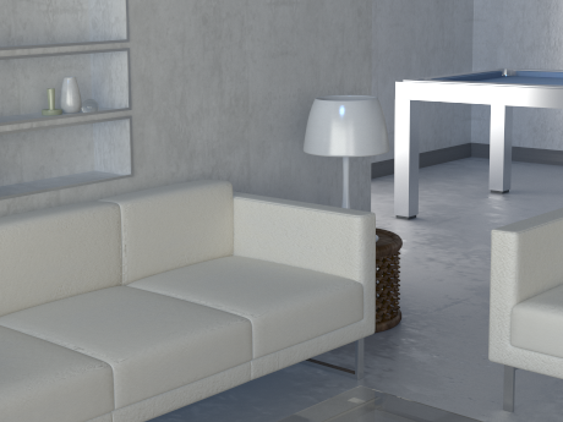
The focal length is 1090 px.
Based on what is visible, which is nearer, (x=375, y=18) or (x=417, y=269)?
(x=417, y=269)

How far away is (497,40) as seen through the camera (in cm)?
868

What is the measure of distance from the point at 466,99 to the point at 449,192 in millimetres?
1358

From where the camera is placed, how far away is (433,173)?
8.22 meters

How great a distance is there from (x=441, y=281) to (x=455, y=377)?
1.29 meters

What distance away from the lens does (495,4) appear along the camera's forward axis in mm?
8649

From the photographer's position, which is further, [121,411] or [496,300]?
[496,300]

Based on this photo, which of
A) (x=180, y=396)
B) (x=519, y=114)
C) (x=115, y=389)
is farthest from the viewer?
(x=519, y=114)

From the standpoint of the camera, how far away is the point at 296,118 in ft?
15.5

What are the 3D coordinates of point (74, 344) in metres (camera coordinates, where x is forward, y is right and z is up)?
(3.10, -0.60, -0.39)

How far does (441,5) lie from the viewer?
8426mm

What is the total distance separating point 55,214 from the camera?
11.5 feet

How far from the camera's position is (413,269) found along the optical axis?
17.8 feet

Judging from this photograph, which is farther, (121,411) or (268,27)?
(268,27)

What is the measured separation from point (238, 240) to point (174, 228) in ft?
1.12

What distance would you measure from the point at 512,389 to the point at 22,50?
1.96m

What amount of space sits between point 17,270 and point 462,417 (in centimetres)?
142

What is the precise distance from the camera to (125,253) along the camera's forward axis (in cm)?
376

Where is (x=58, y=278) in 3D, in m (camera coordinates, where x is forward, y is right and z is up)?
(3.53, -0.74, -0.22)

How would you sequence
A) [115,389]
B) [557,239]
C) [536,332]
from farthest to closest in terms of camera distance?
[557,239], [536,332], [115,389]

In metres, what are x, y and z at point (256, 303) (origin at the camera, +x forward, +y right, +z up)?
(3.49, -0.08, -0.30)

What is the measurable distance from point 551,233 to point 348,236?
2.18 feet

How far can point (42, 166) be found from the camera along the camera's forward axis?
3984 mm
